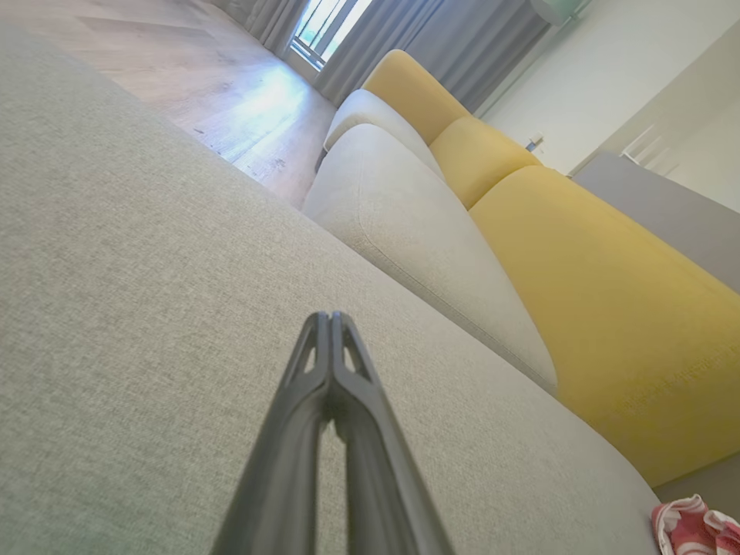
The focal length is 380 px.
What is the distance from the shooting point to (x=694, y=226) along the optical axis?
47.76 inches

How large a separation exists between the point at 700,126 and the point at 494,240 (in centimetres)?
114.9

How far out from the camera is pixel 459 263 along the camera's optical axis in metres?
0.743

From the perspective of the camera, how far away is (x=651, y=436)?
752 millimetres

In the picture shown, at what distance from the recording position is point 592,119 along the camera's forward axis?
196.0 cm

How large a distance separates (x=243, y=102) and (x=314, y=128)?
625 millimetres

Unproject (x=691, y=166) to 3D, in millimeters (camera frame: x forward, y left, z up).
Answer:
(1687, -1334, 459)

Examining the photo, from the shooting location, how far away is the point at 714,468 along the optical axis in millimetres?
808

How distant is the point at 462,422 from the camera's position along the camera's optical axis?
290 mm

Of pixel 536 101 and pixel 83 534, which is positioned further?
pixel 536 101

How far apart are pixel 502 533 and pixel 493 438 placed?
0.263ft

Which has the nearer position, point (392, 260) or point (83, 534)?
point (83, 534)

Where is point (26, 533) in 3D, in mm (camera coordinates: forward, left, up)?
(92, 99, -74)

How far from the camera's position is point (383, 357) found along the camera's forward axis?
0.276 meters

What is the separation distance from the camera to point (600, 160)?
1.749 metres

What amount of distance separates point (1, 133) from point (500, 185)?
5.393ft

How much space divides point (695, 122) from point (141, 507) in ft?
7.543

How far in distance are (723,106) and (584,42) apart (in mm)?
1179

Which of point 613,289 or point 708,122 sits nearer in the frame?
point 613,289

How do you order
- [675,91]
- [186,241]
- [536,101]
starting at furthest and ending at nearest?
[536,101] → [675,91] → [186,241]

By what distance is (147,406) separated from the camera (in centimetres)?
13.8

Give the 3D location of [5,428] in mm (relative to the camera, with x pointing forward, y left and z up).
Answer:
(103, 116, -48)

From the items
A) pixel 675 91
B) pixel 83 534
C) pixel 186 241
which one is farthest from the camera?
pixel 675 91
